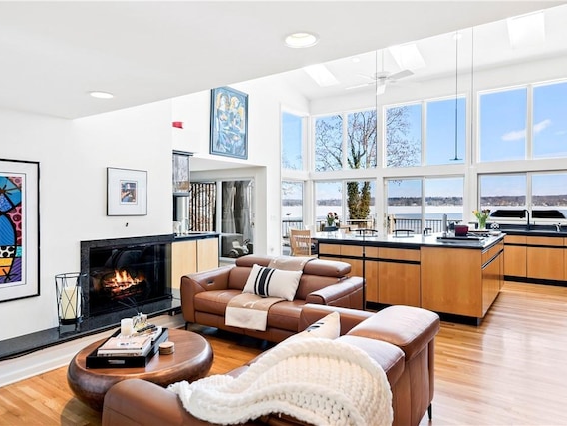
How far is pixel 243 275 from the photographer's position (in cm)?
443

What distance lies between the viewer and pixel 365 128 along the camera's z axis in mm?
9165

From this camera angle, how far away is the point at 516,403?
8.64ft

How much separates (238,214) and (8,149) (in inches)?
205

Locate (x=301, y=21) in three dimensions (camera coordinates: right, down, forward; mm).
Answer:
(82, -866, 1753)

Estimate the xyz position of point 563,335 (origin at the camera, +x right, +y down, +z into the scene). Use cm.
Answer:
(289, 126, 397)

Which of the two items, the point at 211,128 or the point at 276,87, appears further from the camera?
the point at 276,87

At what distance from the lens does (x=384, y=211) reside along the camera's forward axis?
8786 millimetres

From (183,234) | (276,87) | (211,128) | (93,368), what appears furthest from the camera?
(276,87)

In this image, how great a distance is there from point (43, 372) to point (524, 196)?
7871 millimetres

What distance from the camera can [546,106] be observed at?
23.3 feet

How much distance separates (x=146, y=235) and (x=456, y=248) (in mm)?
3614

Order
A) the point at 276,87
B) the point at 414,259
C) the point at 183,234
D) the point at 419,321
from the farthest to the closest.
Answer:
the point at 276,87, the point at 183,234, the point at 414,259, the point at 419,321

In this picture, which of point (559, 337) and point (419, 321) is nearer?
point (419, 321)

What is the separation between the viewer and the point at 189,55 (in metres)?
2.22

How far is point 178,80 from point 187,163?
119 inches

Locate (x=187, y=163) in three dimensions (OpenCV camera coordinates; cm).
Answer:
(-139, -72, 564)

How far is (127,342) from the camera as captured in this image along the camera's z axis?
262cm

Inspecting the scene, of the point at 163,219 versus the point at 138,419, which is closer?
the point at 138,419

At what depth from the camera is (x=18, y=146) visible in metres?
3.50

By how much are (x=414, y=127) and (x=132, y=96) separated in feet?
22.4

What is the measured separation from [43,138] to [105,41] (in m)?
2.13

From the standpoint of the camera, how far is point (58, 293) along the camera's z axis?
373 centimetres
